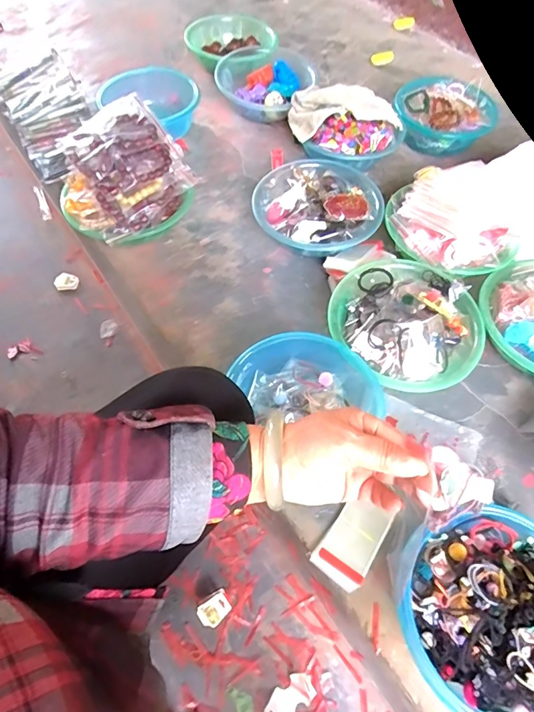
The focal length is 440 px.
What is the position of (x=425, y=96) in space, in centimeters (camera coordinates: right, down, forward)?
(35.5, -58.1, 98.6)

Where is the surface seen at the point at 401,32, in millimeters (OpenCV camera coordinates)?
(411, -986, 1341)

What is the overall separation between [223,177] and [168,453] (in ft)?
2.496

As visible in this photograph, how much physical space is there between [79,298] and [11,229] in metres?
0.321

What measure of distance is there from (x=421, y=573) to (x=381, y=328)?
1.112ft

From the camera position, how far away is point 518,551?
54.0 cm

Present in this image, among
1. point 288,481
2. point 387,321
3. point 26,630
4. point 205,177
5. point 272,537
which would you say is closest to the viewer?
point 26,630

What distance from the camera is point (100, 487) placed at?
29.5 cm

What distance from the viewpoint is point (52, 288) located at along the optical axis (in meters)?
1.010

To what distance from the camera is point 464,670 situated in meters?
0.469

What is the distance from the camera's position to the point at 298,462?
1.037ft

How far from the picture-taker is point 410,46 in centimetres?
133.8

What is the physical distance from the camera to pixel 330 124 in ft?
2.912

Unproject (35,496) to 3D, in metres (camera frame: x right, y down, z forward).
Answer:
(-0.151, 0.092, 0.288)

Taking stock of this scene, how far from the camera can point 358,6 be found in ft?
4.556

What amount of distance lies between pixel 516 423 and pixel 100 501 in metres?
0.635

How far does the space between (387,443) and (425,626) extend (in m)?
0.318

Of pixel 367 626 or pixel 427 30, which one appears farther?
pixel 427 30

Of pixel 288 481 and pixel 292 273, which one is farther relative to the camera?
pixel 292 273

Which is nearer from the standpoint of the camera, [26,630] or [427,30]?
[26,630]

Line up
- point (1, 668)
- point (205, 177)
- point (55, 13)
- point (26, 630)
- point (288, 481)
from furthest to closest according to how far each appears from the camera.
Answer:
point (55, 13) > point (205, 177) > point (288, 481) > point (26, 630) > point (1, 668)

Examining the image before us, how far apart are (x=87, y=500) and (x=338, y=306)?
51.4 centimetres

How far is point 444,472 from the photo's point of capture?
31.3 centimetres
